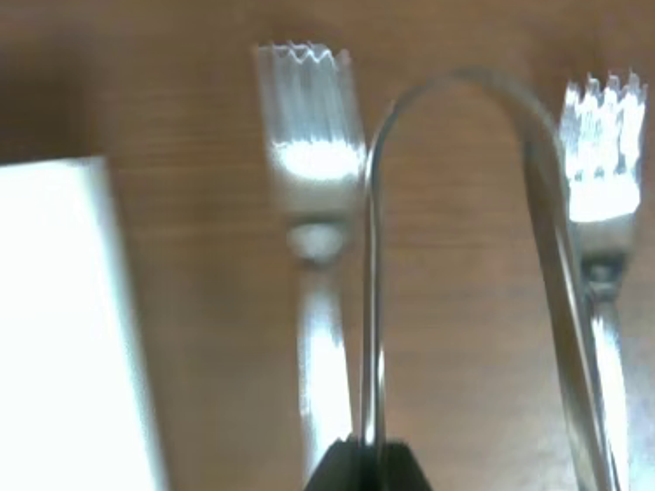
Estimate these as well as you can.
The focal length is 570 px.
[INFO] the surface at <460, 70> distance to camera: 19 centimetres
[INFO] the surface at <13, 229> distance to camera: 18 centimetres
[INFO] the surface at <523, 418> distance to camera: 21 centimetres
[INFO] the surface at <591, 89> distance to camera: 18 centimetres
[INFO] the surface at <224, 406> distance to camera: 23 centimetres
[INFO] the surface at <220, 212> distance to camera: 21 centimetres
